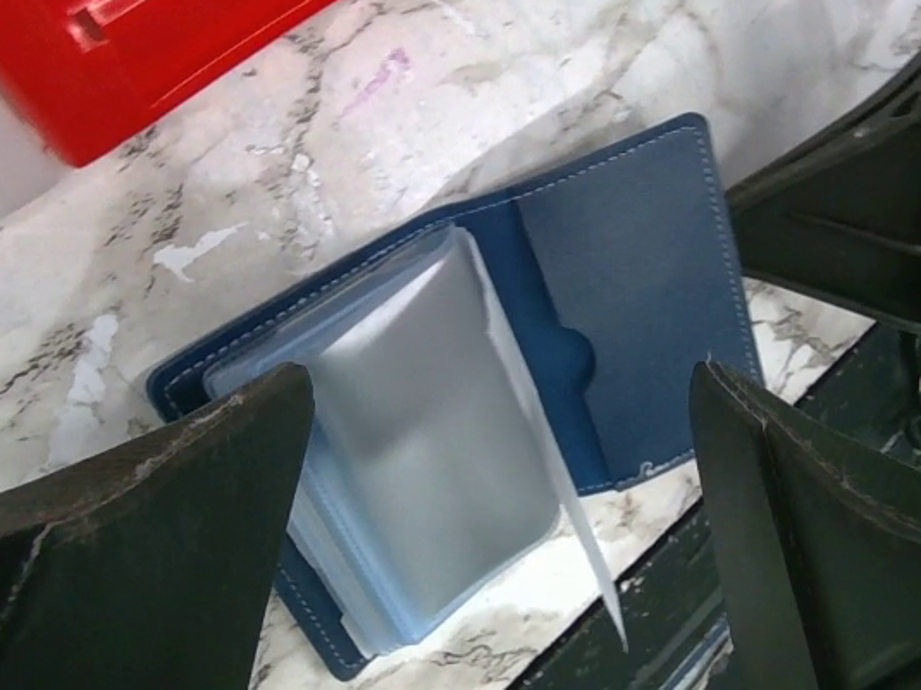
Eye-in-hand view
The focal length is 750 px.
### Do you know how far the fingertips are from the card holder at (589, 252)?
6.7 centimeters

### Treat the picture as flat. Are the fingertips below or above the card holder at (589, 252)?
below

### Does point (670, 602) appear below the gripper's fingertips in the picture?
yes

